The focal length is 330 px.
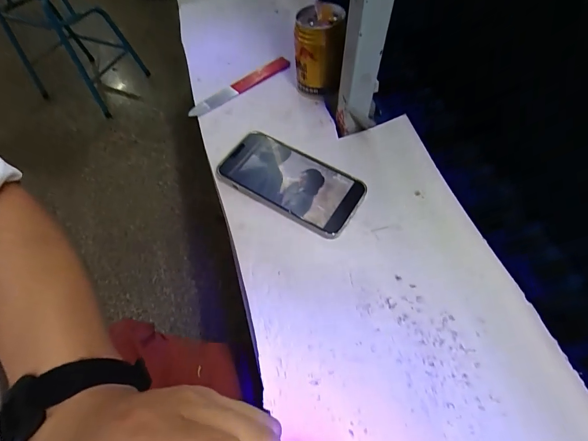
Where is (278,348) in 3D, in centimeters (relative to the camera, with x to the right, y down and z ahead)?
(-1.4, 11.5, 29.9)

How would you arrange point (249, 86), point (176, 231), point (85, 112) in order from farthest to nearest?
point (85, 112) > point (176, 231) > point (249, 86)

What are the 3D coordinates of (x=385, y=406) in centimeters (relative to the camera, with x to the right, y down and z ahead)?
(7.5, 15.2, 27.3)

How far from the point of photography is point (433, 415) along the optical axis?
26.9 cm

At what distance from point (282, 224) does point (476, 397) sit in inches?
8.99

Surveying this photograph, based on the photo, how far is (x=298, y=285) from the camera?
326 millimetres

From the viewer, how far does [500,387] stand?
279 mm

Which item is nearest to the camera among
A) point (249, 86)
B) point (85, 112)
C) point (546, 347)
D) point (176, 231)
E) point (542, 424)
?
point (542, 424)

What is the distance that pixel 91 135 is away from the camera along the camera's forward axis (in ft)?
4.90

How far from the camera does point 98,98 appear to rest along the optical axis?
4.598ft

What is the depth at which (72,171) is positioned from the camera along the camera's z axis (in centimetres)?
160.2

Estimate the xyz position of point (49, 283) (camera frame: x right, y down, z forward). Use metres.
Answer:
(-0.186, 0.048, 0.250)

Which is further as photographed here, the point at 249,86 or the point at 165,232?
the point at 165,232

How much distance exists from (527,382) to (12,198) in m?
0.44

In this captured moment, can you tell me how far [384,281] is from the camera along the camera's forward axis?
32.6cm

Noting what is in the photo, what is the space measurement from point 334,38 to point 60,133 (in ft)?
5.45

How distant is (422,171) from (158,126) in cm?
129.0

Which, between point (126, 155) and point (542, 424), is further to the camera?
point (126, 155)

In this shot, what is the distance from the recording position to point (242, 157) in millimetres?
392

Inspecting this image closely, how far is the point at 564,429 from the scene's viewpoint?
26.2 centimetres

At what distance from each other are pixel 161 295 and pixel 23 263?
876mm

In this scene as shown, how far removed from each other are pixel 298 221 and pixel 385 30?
0.20 meters

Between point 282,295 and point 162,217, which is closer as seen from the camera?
point 282,295
